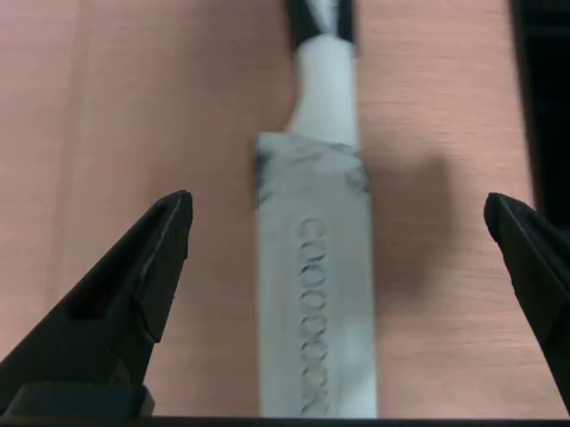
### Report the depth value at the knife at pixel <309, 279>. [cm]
About 17 centimetres.

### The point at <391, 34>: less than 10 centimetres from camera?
No

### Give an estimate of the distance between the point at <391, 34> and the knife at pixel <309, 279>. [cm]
Looks like 15 centimetres.

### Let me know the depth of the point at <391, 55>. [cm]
Close to 21 centimetres.

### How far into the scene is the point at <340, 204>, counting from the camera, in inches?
About 7 inches.

